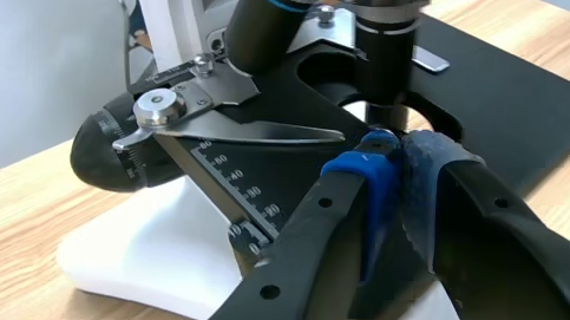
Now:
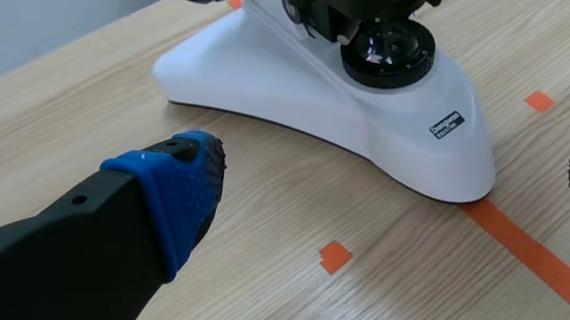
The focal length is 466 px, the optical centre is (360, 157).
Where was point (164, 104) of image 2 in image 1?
[70, 290]
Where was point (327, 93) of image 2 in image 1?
hidden
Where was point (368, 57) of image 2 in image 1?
hidden
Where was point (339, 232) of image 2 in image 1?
out of view
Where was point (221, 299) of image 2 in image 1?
out of view
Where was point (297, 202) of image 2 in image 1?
out of view
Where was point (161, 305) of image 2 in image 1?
out of view
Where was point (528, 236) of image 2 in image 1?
out of view
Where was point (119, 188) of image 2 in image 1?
on the gripper
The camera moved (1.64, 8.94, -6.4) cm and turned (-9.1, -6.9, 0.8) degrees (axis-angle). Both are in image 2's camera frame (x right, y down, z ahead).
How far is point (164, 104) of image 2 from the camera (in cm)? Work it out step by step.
In image 1: (70, 290)
Lens distortion: small
Without the rotation = (70, 290) rotated by (9.1, 6.9, -0.8) degrees = (151, 210)
Parallax in y = 210 − 104 = 106 px
Pixels from centre = 210 − 157 = 53 px
Depth = (focal length × move down − pixels from centre × move ahead) / parallax = (466 × 8.94 − 53 × (-6.4)) / 106 = (4166.04 − (-339.2)) / 106 = 4505.24 / 106 = 42.5 cm
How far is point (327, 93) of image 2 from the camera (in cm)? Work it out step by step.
In image 1: hidden, so can't triangulate
Depth by eye ≈ 32.4 cm
